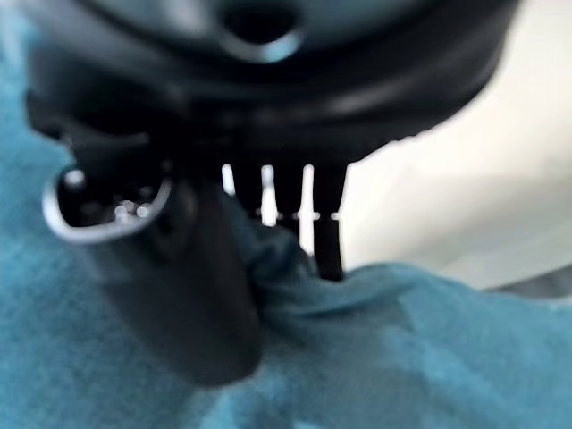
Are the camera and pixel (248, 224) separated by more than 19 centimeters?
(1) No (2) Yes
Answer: 1
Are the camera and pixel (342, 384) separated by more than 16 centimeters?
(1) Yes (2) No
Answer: 2
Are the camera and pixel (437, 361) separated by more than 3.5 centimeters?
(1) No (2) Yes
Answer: 2
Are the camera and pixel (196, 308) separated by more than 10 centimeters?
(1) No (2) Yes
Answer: 1
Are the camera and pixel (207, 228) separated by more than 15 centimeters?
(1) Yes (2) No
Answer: 2
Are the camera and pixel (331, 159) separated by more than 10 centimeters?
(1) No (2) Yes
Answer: 1
